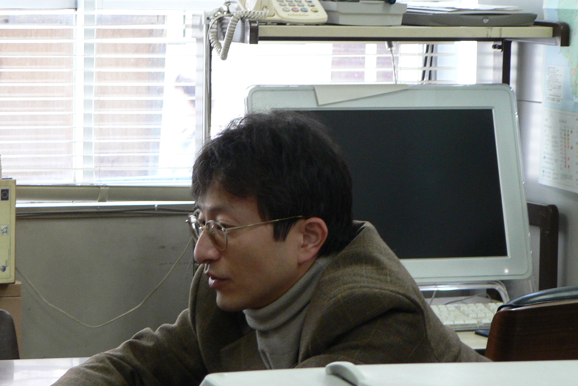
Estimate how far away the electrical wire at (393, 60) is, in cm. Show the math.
Opposite edges: (389, 40), (397, 83)
Real span ~ 9.4 cm
Apparent span = sqrt((397 - 389)**2 + (83 - 40)**2) = 44 px
Focal length ~ 2740 px
Distance = focal length * real span / apparent span = 2740 * 9.4 / 44 = 585.4 cm
